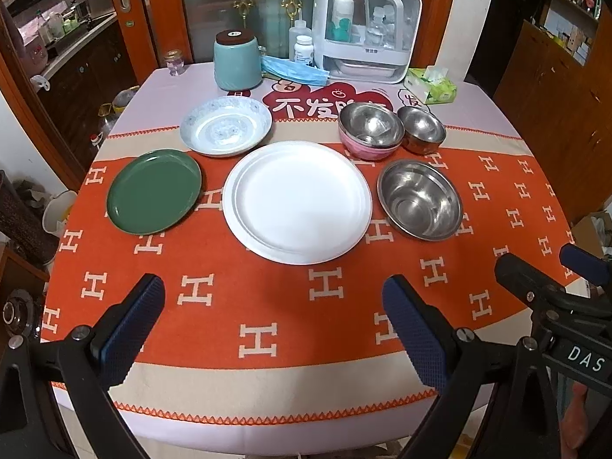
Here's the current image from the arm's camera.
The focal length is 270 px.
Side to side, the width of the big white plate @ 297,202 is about 0.23 m.
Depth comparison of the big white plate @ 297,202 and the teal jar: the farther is the teal jar.
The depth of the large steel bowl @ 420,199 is 0.40 m.
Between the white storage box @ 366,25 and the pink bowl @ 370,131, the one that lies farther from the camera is the white storage box.
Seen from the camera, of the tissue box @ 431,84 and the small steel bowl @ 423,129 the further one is the tissue box.
